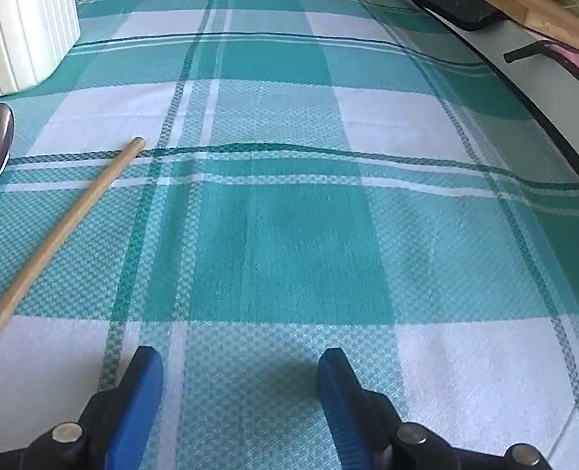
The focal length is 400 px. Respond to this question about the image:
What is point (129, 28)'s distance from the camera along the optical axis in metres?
0.314

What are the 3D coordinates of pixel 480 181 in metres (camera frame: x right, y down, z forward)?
(0.106, -0.030, 0.202)

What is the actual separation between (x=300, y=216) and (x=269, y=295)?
0.138 feet

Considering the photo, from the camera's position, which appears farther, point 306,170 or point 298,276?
point 306,170

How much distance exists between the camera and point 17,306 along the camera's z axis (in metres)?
0.123

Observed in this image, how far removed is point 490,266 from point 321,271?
0.079 metres

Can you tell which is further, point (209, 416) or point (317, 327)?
point (317, 327)

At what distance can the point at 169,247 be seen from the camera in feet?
0.494

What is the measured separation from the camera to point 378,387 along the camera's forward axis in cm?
12.2

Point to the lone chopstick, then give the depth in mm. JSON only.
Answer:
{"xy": [21, 282], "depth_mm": 126}

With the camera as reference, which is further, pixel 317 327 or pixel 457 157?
pixel 457 157

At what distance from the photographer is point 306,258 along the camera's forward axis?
0.154 m

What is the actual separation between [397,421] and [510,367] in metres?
0.077

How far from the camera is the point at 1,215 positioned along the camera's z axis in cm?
15.2

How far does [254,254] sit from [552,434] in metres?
0.137

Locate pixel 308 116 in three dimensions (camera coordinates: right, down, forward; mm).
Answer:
(12, -68, 224)

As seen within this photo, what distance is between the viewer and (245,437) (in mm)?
107

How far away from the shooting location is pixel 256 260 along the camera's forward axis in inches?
5.93
